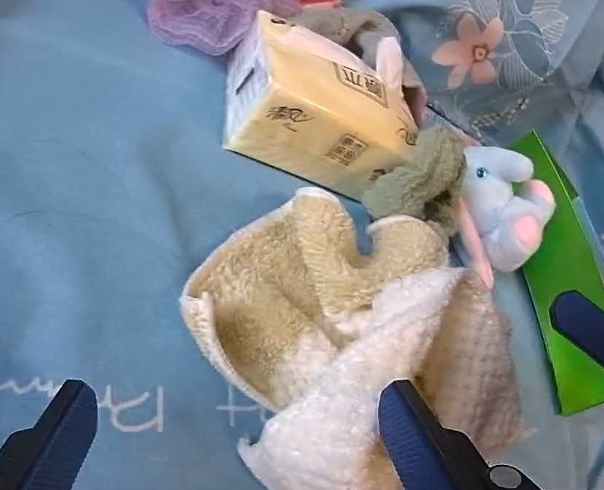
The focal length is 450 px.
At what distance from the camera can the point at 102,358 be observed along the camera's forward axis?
0.14 meters

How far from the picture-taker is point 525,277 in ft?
1.28

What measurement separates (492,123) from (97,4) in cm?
46.5

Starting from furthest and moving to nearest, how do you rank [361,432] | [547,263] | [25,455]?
[547,263] > [361,432] > [25,455]

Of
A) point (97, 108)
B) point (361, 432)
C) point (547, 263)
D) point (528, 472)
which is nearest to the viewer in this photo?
point (361, 432)

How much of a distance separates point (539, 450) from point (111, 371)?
1.014 ft

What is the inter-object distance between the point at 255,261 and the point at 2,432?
122mm

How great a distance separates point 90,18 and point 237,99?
0.364 feet

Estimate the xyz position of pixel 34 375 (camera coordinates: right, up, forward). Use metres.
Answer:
(-0.086, -0.042, 0.124)

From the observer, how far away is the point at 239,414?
6.43 inches

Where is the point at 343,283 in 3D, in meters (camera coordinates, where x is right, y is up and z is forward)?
(0.018, -0.016, 0.189)

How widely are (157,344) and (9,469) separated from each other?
0.10 metres

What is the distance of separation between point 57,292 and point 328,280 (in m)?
0.11

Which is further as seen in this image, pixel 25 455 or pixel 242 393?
pixel 242 393

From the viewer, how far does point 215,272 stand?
0.18 meters

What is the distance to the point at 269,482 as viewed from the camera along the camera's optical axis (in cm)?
14.3

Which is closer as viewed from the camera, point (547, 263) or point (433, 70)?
point (547, 263)

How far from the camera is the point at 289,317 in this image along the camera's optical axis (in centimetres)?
18.2

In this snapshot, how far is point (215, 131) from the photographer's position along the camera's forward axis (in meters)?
0.24

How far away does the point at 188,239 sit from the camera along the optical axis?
0.625 feet

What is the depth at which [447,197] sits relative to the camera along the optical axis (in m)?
0.27

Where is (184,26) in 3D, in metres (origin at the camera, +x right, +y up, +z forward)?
(-0.071, 0.141, 0.258)
